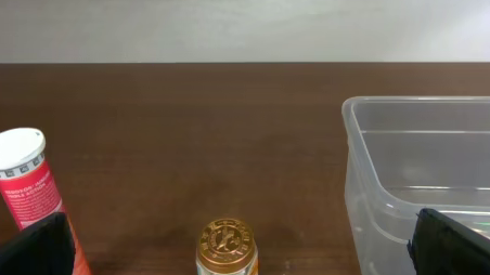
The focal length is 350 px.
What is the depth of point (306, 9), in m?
0.596
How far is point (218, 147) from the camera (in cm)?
42.3
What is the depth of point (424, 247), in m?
0.090
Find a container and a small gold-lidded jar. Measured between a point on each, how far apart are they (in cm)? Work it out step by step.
Container: at (481, 158), depth ≈ 31.5 cm
Small gold-lidded jar: at (227, 247), depth ≈ 23.8 cm
Gap in the image plane ≈ 23.1 cm
Depth gap = 31.5 - 23.8 = 7.7 cm
Distance = √(gap in the image plane² + depth gap²) = √(23.1² + 7.7²) = 24.3 cm
